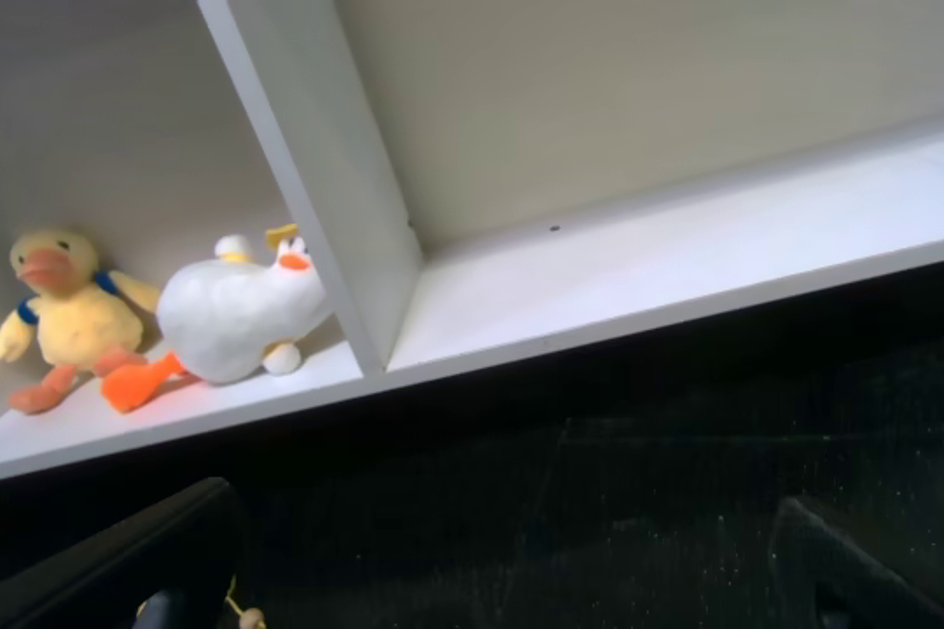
Suppose the frame gets spun around a half turn. Would the yellow duck at (79, 315) then be to the right or left of the white divider at (280, 35)?

Right

If this photo were rotated a quarter turn anticlockwise, which part would the white divider at (280, 35) end up in, bottom or top?

Bottom

Which edge of the image, right or left, is the gripper closer to than the yellow duck at (79, 315) is?

Right

